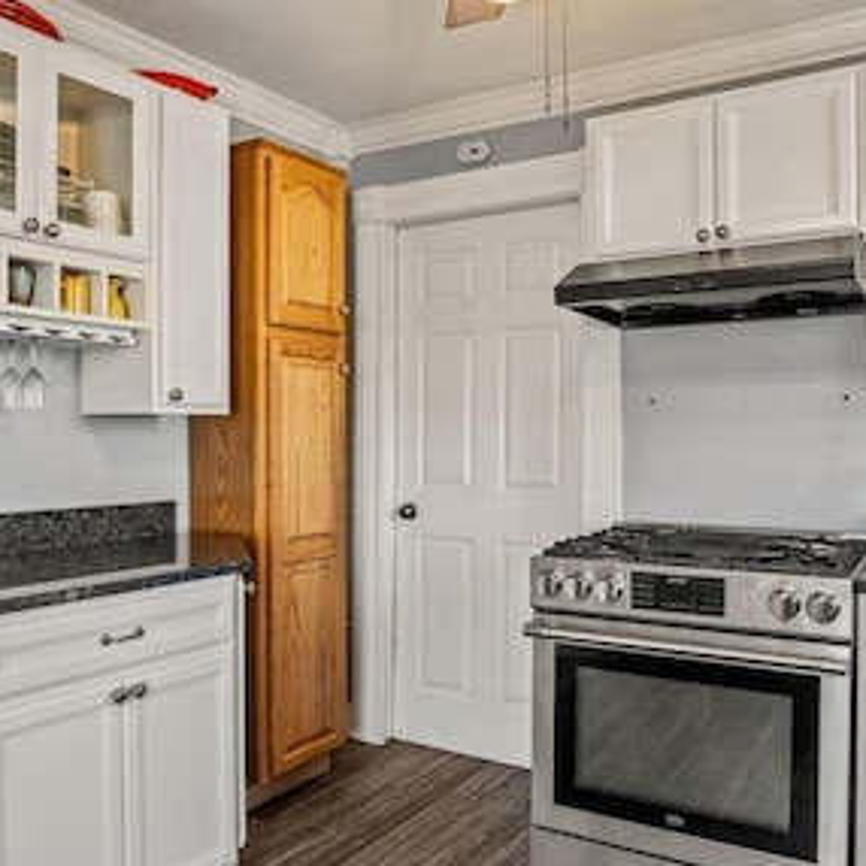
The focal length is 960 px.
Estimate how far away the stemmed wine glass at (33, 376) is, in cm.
260.9
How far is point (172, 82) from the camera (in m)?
2.898
